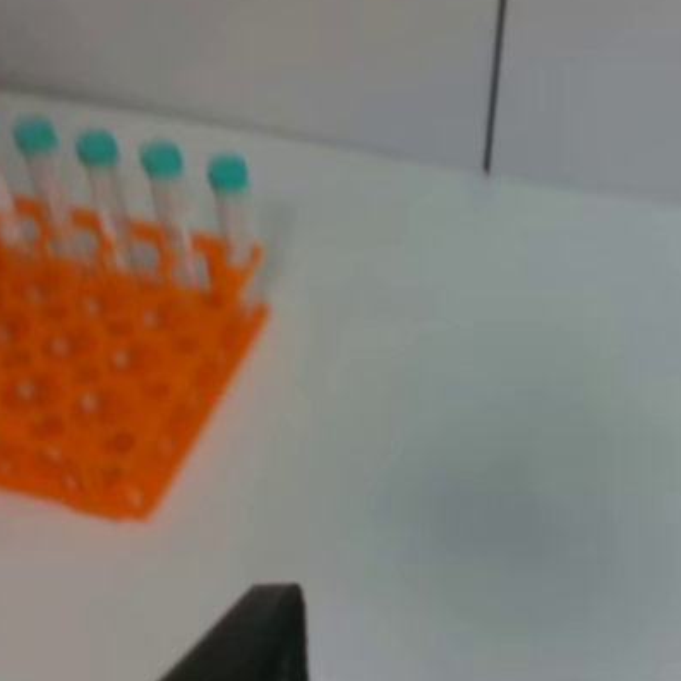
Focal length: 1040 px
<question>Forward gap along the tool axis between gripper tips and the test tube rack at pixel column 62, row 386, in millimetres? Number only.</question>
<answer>385</answer>
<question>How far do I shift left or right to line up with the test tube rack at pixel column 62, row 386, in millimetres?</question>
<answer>left by 195</answer>
